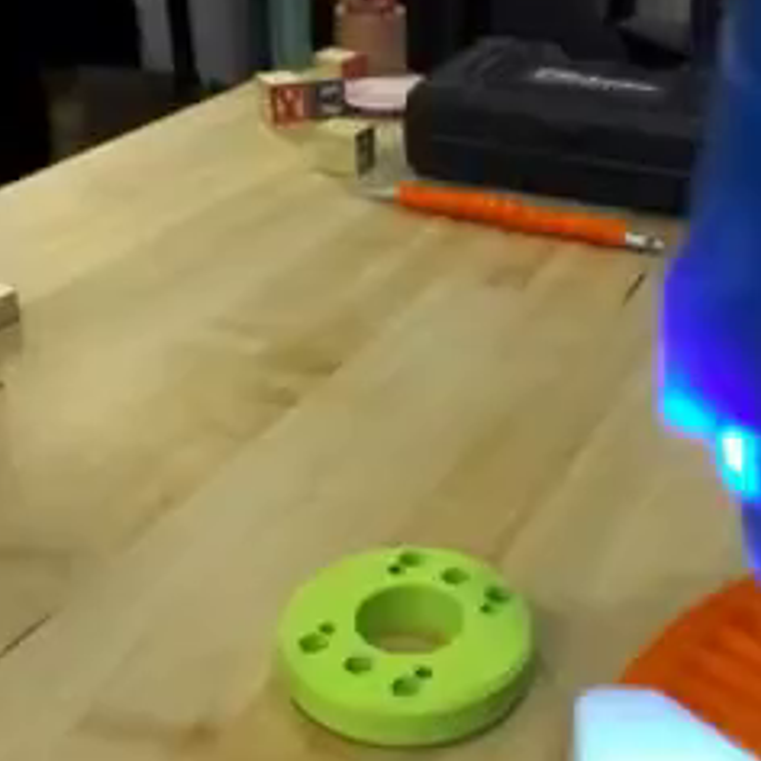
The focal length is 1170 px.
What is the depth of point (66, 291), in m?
0.651
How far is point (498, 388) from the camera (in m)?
0.586
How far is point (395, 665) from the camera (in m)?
0.387
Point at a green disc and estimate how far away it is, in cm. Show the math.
Location: (411, 627)
Endpoints: (282, 660), (532, 632)
Size in pixels = √((532 − 282)² + (660 − 632)²) = 252 px
True size ≈ 8.5 cm
Distance from the camera = focal length × true size / size in pixels = 1170 × 8.5 / 252 = 39.5 cm
